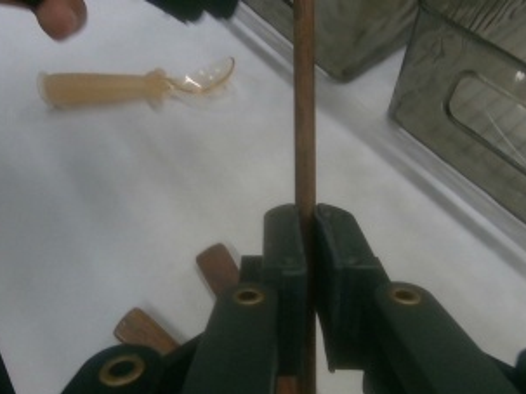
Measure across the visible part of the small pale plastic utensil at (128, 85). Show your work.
Physical size ≈ 12.1 cm
Endpoints: (41, 93), (228, 76)
Apparent size = sqrt((228 - 41)^2 + (93 - 76)^2) = 188 px
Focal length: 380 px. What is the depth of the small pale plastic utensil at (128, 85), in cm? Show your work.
Depth = focal length * physical size / apparent size = 380 * 12.1 / 188 = 24.5 cm
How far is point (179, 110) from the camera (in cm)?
24.6
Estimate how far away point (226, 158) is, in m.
0.227
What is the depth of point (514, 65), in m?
0.147
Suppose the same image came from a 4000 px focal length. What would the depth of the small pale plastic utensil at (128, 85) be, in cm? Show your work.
Depth = focal length * physical size / apparent size = 4000 * 12.1 / 188 = 257.4 cm
